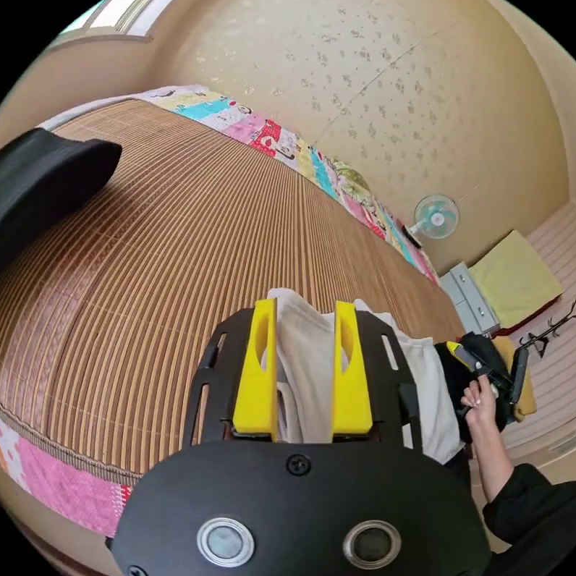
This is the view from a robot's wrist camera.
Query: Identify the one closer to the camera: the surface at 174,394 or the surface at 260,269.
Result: the surface at 174,394
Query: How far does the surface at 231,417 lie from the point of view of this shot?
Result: about 61 mm
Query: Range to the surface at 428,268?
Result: about 1302 mm
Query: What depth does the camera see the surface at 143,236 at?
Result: about 249 mm
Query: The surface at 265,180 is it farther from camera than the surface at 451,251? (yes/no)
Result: no
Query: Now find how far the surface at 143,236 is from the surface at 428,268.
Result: about 1633 mm
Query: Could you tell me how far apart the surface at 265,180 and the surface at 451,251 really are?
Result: about 2305 mm
